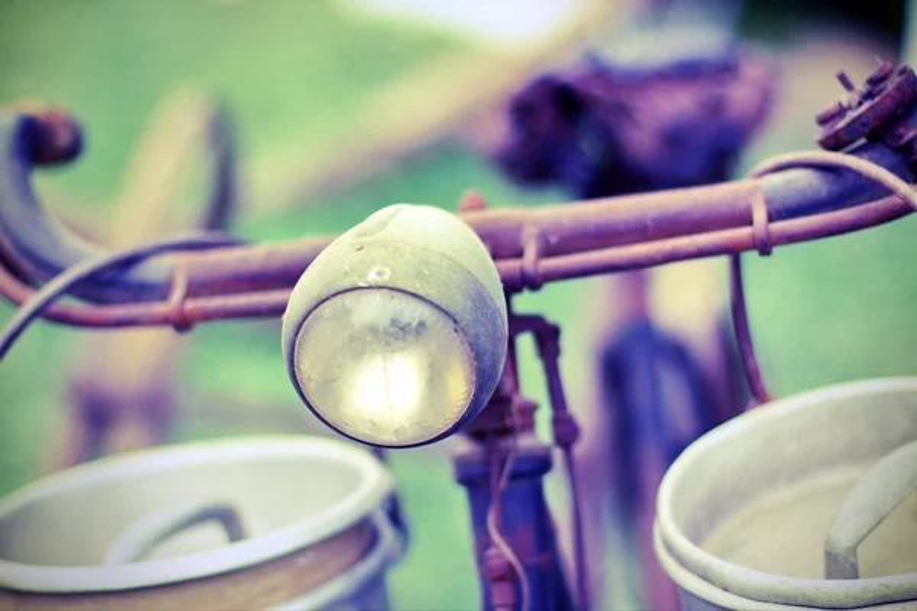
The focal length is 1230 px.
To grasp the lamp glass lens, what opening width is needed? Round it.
I'd put it at 0.07 meters.

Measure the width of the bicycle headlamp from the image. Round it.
That'd be about 0.09 meters.

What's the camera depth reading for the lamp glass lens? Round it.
The lamp glass lens sits about 0.48 meters away.

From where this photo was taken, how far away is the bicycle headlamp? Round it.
Its depth is about 0.47 meters.

